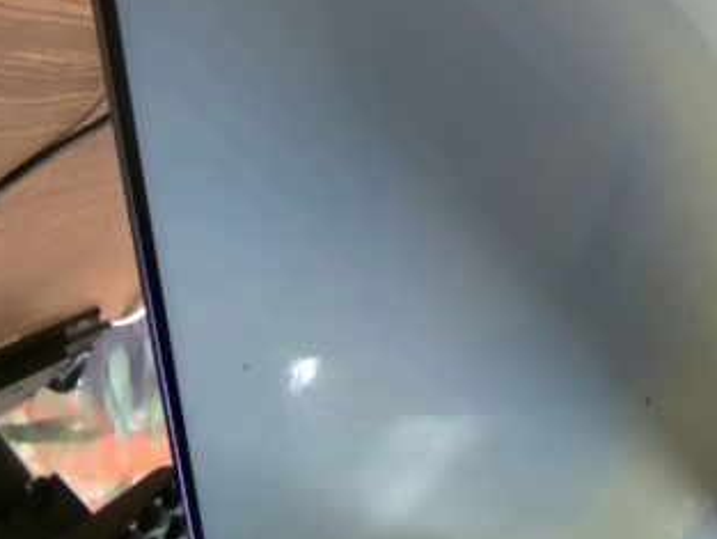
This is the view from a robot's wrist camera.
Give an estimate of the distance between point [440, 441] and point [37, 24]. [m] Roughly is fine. roughly 0.22 metres
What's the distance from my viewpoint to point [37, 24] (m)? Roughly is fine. roughly 0.25 metres
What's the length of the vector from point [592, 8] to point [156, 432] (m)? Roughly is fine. roughly 1.21 metres
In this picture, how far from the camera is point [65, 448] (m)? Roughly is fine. roughly 1.23 metres
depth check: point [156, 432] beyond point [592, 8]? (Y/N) Y
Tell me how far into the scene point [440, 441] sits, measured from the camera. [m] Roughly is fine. roughly 0.08 metres
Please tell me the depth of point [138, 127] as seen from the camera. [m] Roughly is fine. roughly 0.07 metres
